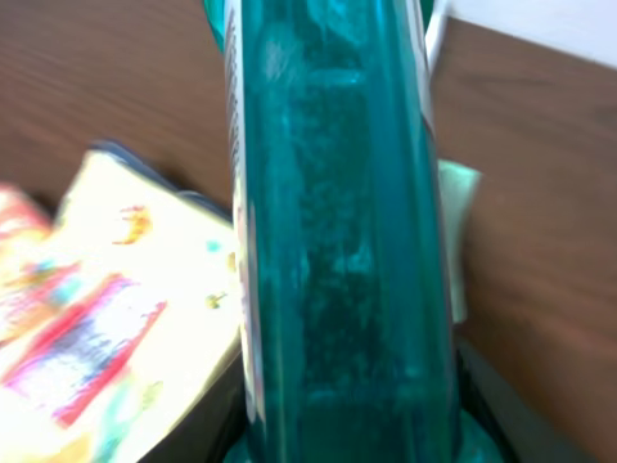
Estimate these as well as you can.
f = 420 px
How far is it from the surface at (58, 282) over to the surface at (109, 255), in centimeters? 2.9 centimeters
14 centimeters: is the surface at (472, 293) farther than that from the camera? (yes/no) Yes
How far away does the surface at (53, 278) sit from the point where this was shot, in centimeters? 24.0 centimeters
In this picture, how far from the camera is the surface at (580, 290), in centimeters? 29.0 centimeters
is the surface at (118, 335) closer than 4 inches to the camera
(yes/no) No
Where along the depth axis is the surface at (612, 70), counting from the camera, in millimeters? 438 millimeters
